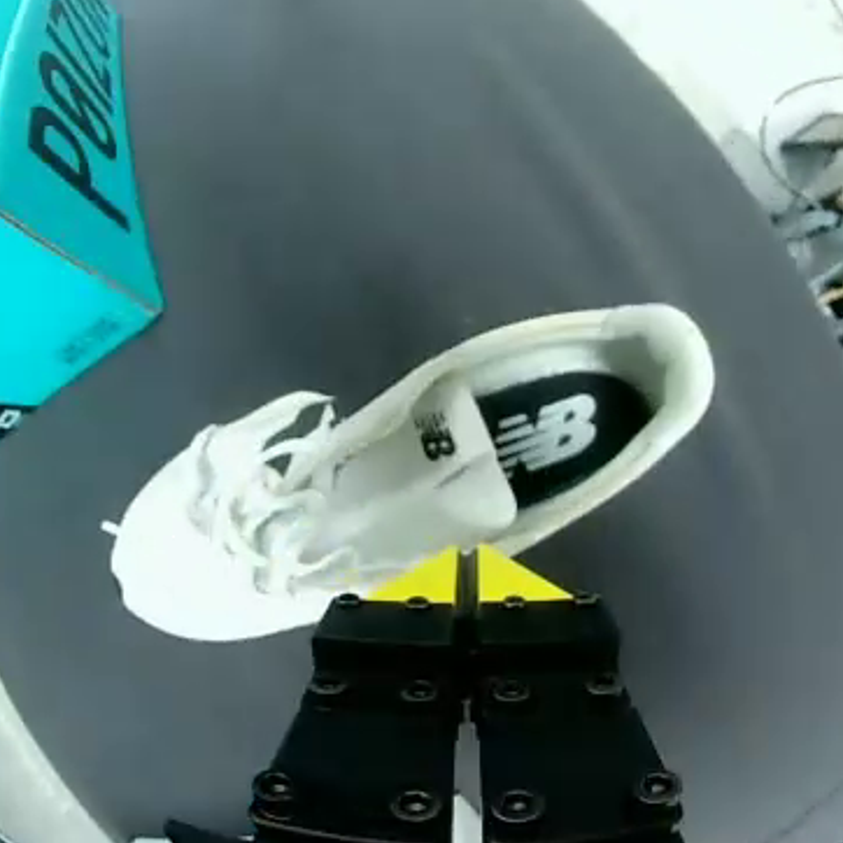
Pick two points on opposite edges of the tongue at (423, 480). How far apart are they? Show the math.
Physical size ≈ 5.8 cm
Endpoints: (329, 524), (494, 448)
Apparent size = √((494 - 329)² + (524 - 448)²) = 182 px
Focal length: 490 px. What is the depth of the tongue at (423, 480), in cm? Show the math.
Distance = focal length × physical size / apparent size = 490 × 5.8 / 182 = 15.6 cm
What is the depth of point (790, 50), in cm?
142.6
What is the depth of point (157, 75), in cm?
29.8
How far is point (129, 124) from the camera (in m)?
0.29
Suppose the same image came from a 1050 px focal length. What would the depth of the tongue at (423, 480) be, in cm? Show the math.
Distance = focal length × physical size / apparent size = 1050 × 5.8 / 182 = 33.5 cm
